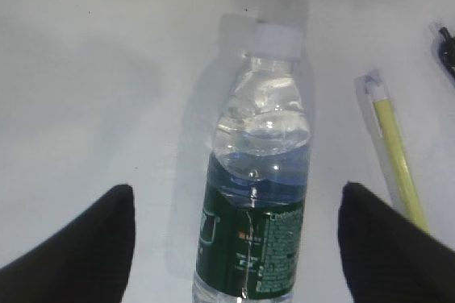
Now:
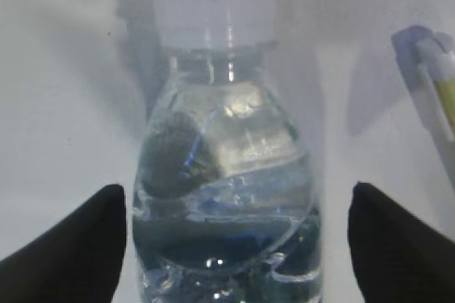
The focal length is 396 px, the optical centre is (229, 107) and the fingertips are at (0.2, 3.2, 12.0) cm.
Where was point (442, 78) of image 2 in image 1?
[377, 100]
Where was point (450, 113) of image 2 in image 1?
[380, 120]
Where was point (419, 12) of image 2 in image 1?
[368, 68]
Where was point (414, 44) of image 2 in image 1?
[364, 84]
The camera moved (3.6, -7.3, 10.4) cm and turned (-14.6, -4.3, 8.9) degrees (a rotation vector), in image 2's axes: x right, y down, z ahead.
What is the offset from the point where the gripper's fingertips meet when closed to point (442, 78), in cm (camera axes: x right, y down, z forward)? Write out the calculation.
Same point in image 1: (377, 100)
Lens distortion: small
Without the rotation = (377, 100) rotated by (14.6, 4.3, -8.9) degrees = (408, -33)
Shift in y = -33 - 78 = -111 px
Pixels from centre = -33 - 107 = -140 px
Depth = (focal length · move down - pixels from centre · move ahead) / shift = (396 · (-7.3) - (-140) · 10.4) / (-111) = (-2890.8 - (-1456)) / (-111) = -1434.8 / (-111) = 12.9 cm
Right of the camera = (x - centre x) · depth / focal length = (442 - 229) · 12.9 / 396 = 6.9 cm
Down from the camera = (y - centre y) · depth / focal length = (78 - 107) · 12.9 / 396 = -0.9 cm
Offset = (right, down, depth) - fingertips = (6.9, -0.9, 12.9) - (0.2, 3.2, 12.0) = (6.7, -4.1, 0.9) cm
If I closed now, would that point be between the fingertips? no
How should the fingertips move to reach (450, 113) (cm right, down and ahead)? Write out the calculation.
Same point in image 1: (380, 120)
Lens distortion: small
Without the rotation = (380, 120) rotated by (14.6, 4.3, -8.9) degrees = (413, -11)
Shift in y = -11 - 113 = -124 px
Pixels from centre = -11 - 107 = -118 px
Depth = (focal length · move down - pixels from centre · move ahead) / shift = (396 · (-7.3) - (-118) · 10.4) / (-124) = (-2890.8 - (-1227.2)) / (-124) = -1663.6 / (-124) = 13.4 cm
Right of the camera = (x - centre x) · depth / focal length = (450 - 229) · 13.4 / 396 = 7.5 cm
Down from the camera = (y - centre y) · depth / focal length = (113 - 107) · 13.4 / 396 = 0.2 cm
Offset = (right, down, depth) - fingertips = (7.5, 0.2, 13.4) - (0.2, 3.2, 12.0) = (7.3, -3.0, 1.4) cm
If I closed now, would that point be between the fingertips? no
